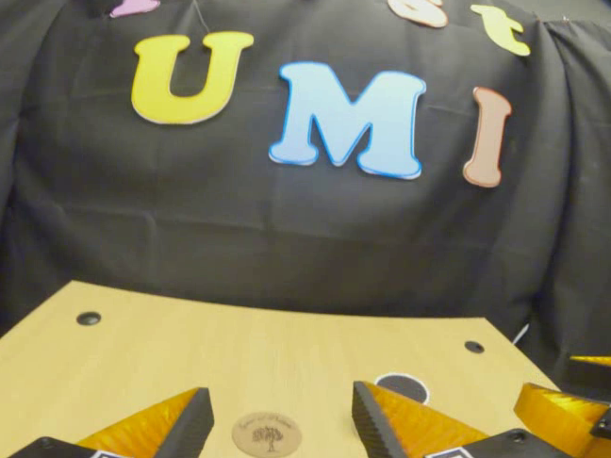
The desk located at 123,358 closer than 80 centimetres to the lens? Yes
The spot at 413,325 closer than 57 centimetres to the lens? No
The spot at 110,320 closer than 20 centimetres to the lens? No
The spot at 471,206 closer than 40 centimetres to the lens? No
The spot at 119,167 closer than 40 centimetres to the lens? No
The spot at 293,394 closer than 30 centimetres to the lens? No
